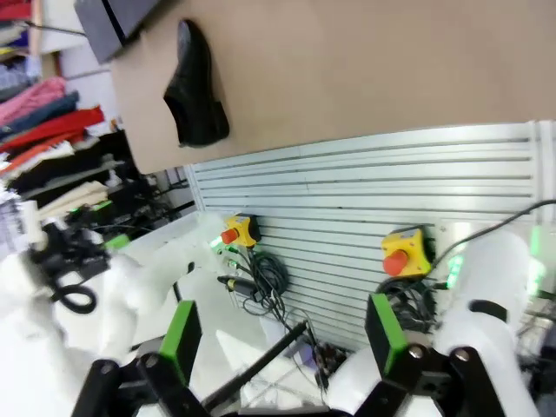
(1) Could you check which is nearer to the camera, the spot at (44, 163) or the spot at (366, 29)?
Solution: The spot at (366, 29)
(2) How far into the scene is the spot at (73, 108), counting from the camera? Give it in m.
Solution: Roughly 1.637 m
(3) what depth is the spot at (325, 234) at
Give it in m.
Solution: Roughly 0.741 m
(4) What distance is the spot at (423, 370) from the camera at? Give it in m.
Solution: Roughly 0.095 m
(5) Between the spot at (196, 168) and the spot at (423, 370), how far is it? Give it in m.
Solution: Roughly 0.997 m
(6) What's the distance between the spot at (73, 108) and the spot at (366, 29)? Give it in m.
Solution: Roughly 1.972 m
